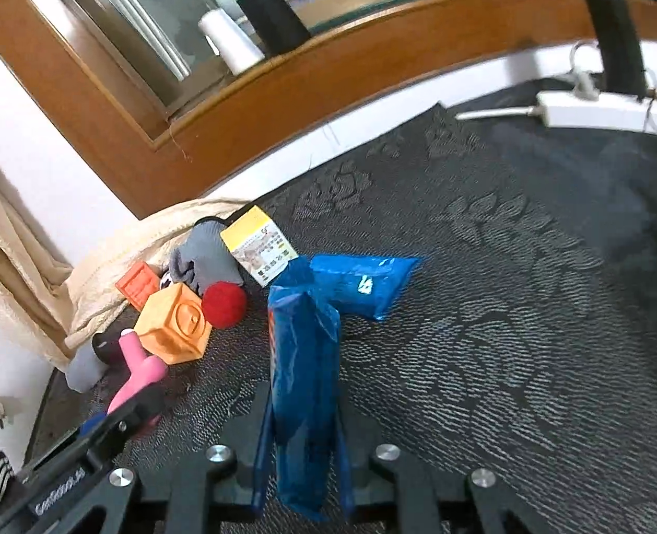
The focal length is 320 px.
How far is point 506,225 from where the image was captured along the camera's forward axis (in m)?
0.211

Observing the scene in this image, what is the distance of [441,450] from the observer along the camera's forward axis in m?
0.132

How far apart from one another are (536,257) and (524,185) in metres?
0.085

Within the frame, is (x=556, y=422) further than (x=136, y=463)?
No

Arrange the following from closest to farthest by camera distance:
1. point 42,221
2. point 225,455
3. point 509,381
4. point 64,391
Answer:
1. point 225,455
2. point 509,381
3. point 64,391
4. point 42,221

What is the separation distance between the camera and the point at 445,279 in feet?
0.677

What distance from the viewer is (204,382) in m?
0.243

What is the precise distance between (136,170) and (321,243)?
331 millimetres

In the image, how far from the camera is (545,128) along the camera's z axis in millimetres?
274

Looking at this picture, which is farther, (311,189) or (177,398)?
(311,189)

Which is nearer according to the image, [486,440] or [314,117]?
[486,440]

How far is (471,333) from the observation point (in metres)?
0.170

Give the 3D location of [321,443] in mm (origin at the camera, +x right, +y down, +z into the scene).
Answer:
(-1, 58, 94)

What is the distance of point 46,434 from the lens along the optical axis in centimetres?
32.0

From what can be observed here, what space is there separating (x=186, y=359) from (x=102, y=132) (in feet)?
1.203

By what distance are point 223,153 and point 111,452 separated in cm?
40.5

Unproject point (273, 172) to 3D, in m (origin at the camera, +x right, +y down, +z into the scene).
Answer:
(-0.078, -0.142, 0.460)

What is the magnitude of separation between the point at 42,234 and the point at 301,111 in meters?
0.527

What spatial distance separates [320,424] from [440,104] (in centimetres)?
39.3

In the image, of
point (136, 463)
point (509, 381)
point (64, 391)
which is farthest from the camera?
point (64, 391)

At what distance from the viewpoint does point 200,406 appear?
22.5 centimetres

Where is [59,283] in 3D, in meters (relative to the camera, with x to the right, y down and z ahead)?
(-0.501, 0.012, 0.447)

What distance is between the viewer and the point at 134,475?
0.184ft
